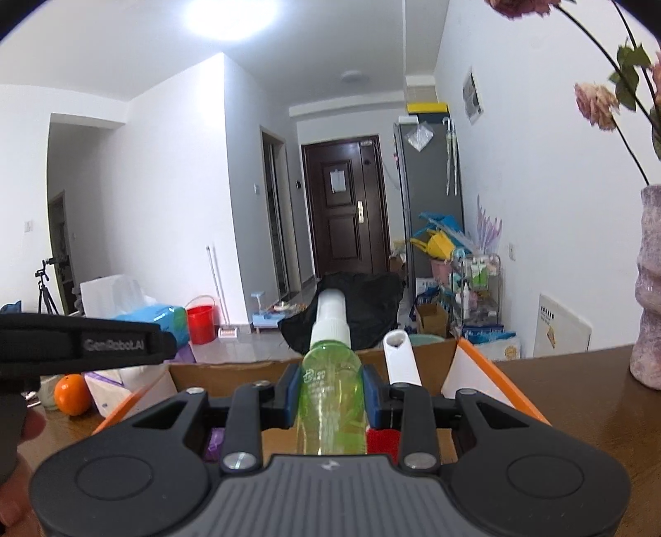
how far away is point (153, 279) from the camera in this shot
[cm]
280.9
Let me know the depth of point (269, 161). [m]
3.440
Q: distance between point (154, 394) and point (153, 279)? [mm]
3055
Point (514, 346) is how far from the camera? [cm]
133.1
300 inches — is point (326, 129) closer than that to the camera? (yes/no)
yes
